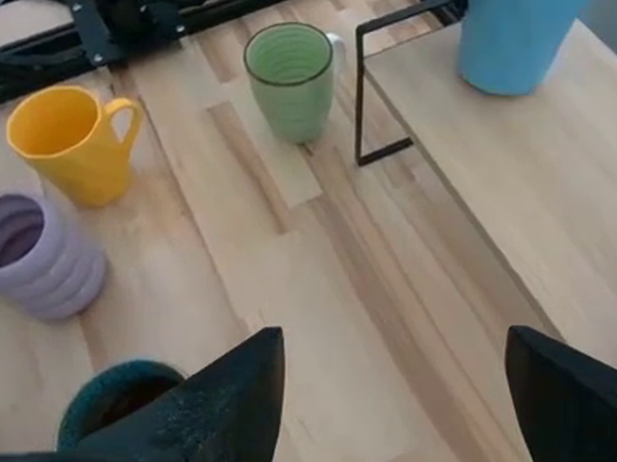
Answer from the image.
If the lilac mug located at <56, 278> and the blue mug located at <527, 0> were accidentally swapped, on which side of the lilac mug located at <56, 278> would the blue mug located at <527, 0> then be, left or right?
Left
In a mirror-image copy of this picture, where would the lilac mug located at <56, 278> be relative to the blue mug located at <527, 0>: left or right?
Right
